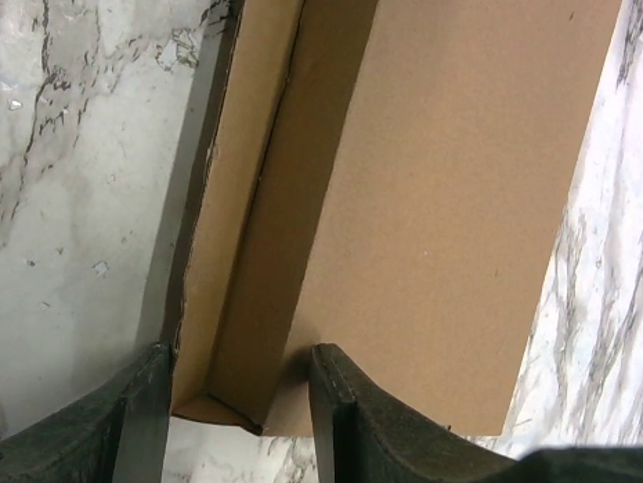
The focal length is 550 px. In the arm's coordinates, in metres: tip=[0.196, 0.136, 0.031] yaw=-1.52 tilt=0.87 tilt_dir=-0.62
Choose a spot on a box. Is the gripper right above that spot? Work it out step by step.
Box: at (411, 89)
Spot straight below the gripper: (240, 353)
Offset right in the picture ≈ 0.051 m
Offset up in the picture ≈ 0.071 m
Picture right, in the arm's axes = (cos(yaw), sin(yaw)) = (cos(-1.52), sin(-1.52)) = (0.051, -0.999)
Picture up, in the arm's axes = (-sin(yaw), cos(yaw)) = (0.999, 0.051)
Move = offset right × picture right + offset up × picture up = 0.051 × (0.051, -0.999) + 0.071 × (0.999, 0.051) = (0.074, -0.047) m
New position = tip + move = (0.196, 0.136) + (0.074, -0.047) = (0.270, 0.089) m
Length of the move = √(0.074² + (-0.047)²) = 0.088 m
Lined up (within 0.02 m)? 0.088 ≥ 0.02, so no
